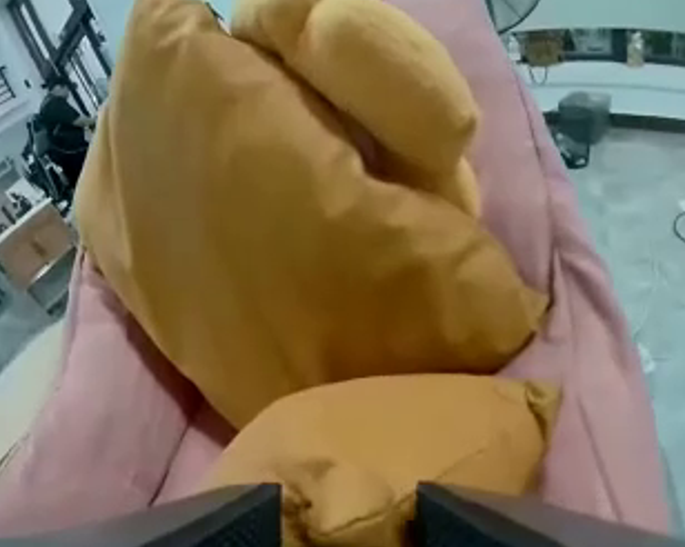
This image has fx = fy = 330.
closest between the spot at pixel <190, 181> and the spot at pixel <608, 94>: the spot at pixel <190, 181>
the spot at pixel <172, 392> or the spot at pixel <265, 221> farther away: the spot at pixel <172, 392>
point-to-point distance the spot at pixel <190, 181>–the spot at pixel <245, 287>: 95 millimetres
